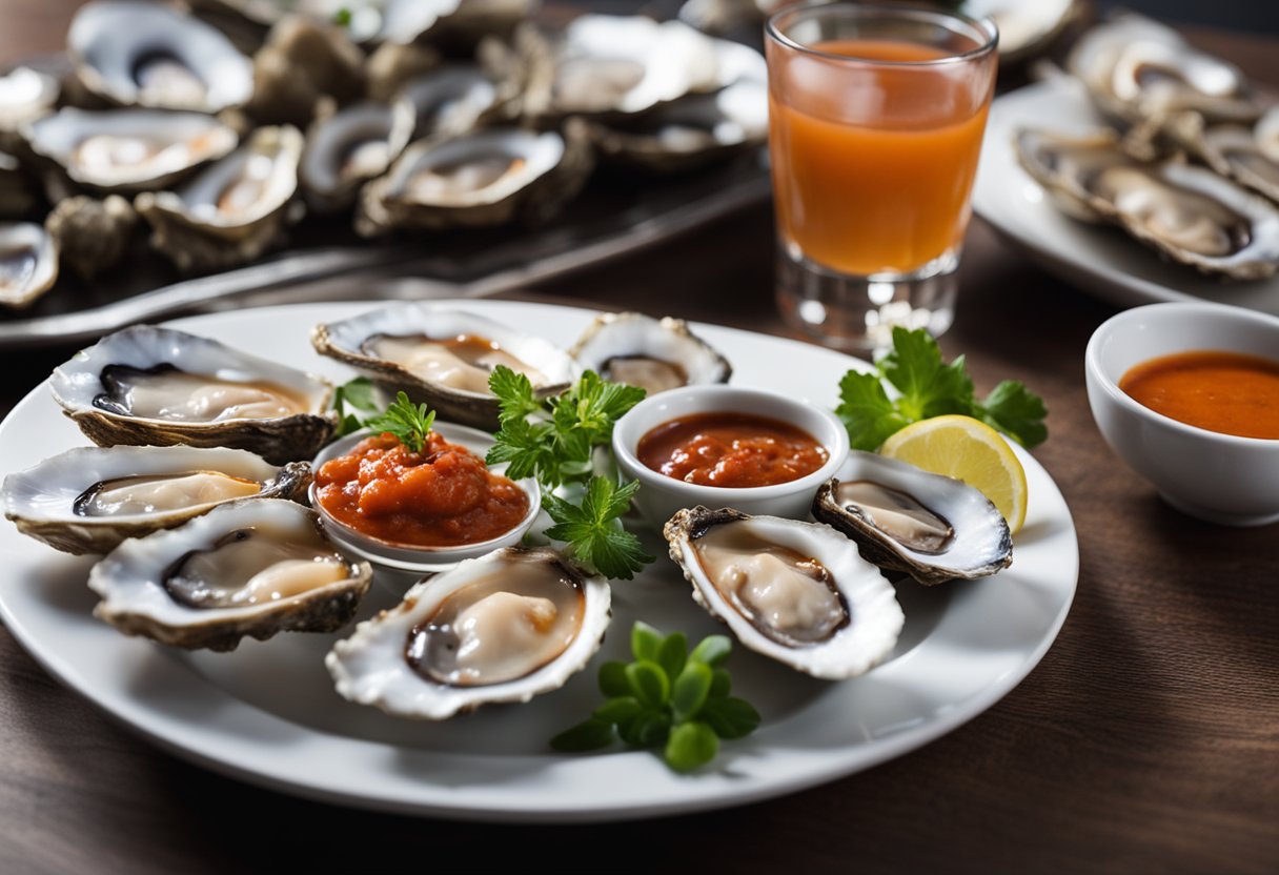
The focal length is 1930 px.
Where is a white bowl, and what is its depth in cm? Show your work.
Location: (715, 497)
Endpoints: (613, 451), (846, 449)
Apparent size = √((846 - 613)² + (451 - 449)²) = 233 px
Physical size ≈ 6.8 cm
Distance = focal length × physical size / apparent size = 1930 × 6.8 / 233 = 56.3 cm
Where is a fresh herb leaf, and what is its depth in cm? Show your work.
Location: (930, 394)
Endpoints: (840, 386), (1046, 409)
Apparent size = √((1046 - 840)² + (409 - 386)²) = 207 px
Physical size ≈ 6.4 cm
Distance = focal length × physical size / apparent size = 1930 × 6.4 / 207 = 59.7 cm
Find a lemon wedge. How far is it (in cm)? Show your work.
Location: (966, 460)
Endpoints: (906, 426), (1028, 491)
Apparent size = √((1028 - 906)² + (491 - 426)²) = 138 px
Physical size ≈ 4.1 cm
Distance = focal length × physical size / apparent size = 1930 × 4.1 / 138 = 57.3 cm
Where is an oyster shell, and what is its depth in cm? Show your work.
Location: (190, 397)
Endpoints: (53, 373), (333, 418)
Apparent size = √((333 - 53)² + (418 - 373)²) = 284 px
Physical size ≈ 8.5 cm
Distance = focal length × physical size / apparent size = 1930 × 8.5 / 284 = 57.8 cm
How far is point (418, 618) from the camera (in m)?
0.503
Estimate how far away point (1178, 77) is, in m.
0.905
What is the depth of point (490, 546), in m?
0.533
